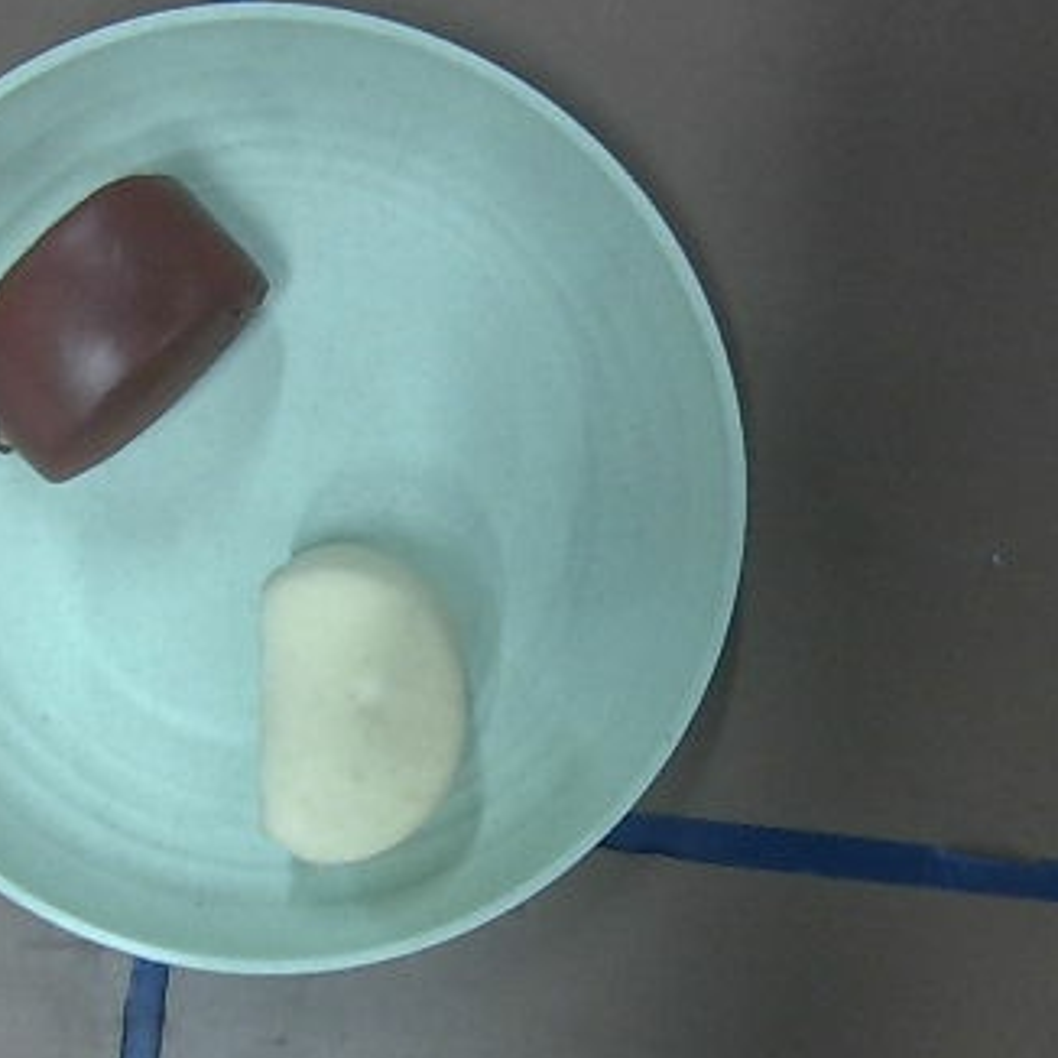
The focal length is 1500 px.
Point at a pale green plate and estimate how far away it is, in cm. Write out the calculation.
Pixel: (472, 381)
Edges: (262, 4), (262, 968)
Size in pixels = 968 − 4 = 964 px
Real size ≈ 19.9 cm
Depth = focal length × real size / size in pixels = 1500 × 19.9 / 964 = 31.0 cm
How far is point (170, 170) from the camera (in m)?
0.323
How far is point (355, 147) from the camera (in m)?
0.321
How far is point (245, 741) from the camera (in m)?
0.340
